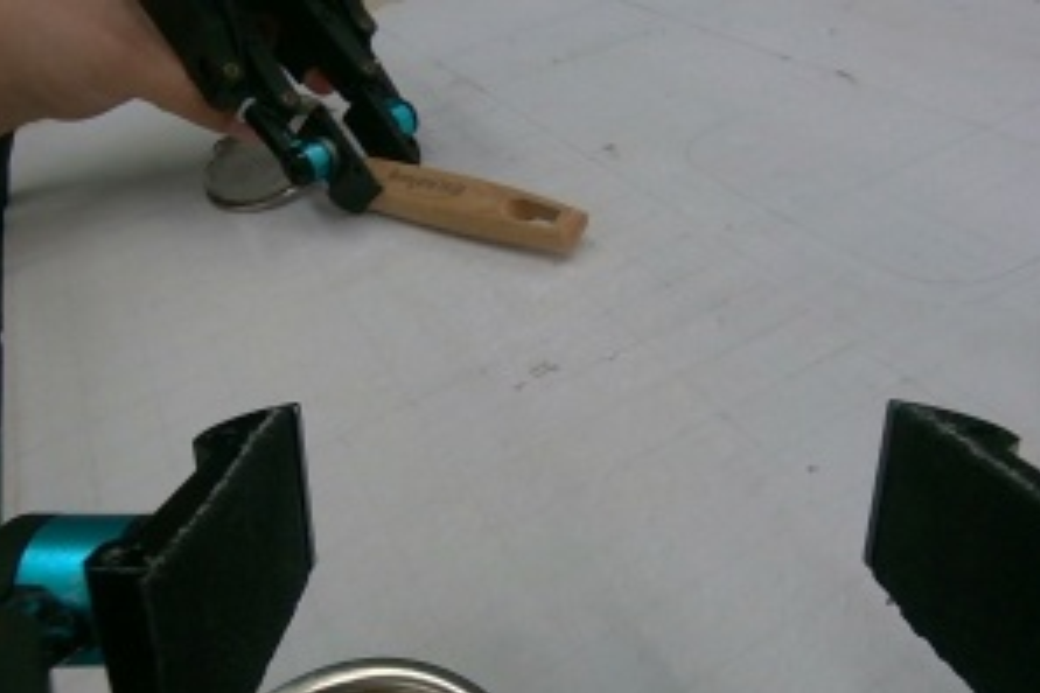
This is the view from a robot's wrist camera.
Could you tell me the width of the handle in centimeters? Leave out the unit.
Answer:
2.1
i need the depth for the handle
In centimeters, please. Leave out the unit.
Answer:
29.6
